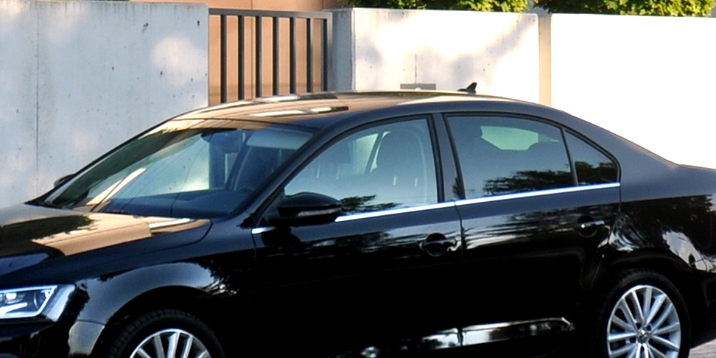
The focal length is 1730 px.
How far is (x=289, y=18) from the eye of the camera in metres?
13.4

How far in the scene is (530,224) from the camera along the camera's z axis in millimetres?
9167

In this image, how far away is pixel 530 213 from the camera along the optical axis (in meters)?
9.20

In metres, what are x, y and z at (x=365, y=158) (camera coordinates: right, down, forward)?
(0.04, -0.11, 8.84)

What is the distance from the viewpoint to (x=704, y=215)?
32.6ft

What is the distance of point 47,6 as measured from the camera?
39.5ft

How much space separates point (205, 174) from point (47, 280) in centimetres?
139

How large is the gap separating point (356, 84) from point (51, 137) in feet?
8.58

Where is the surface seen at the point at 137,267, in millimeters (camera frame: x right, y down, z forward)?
(-1008, 402, 7857)

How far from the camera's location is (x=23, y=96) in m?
12.0

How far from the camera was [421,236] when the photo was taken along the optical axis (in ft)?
28.7

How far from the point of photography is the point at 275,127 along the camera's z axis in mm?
8978

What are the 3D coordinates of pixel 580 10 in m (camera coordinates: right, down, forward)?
(2.14, -1.62, 16.72)

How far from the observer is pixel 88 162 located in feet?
39.5

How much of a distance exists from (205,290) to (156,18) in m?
4.83

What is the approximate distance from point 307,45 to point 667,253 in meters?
4.64

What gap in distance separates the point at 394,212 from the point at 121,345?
66.7 inches

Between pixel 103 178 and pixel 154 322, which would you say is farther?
pixel 103 178

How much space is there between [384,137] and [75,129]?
3.89 m
